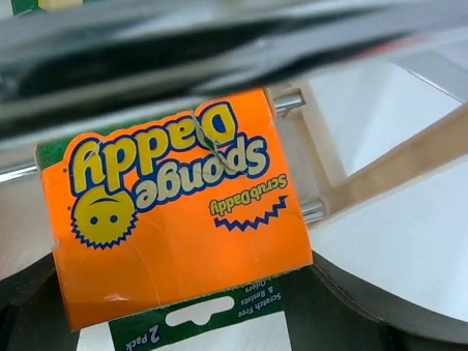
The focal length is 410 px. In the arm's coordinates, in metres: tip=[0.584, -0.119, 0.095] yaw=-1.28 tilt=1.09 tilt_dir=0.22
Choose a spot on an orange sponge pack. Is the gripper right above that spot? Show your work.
Orange sponge pack: pixel (170, 211)
Spot straight below the gripper: (182, 248)
Offset right in the image ≈ -0.010 m
Offset up in the image ≈ 0.004 m
Image right, in the arm's axes = (cos(yaw), sin(yaw)) = (cos(-1.28), sin(-1.28)) = (0.287, -0.958)
Image up, in the arm's axes = (-sin(yaw), cos(yaw)) = (0.958, 0.287)
Move = offset right × image right + offset up × image up = -0.010 × (0.287, -0.958) + 0.004 × (0.958, 0.287) = (0.001, 0.011) m
Goal = tip + move = (0.584, -0.119) + (0.001, 0.011) = (0.585, -0.108) m
Distance to move = √(0.001² + 0.011²) = 0.011 m
Lined up (within 0.02 m)? 0.011 < 0.02, so yes
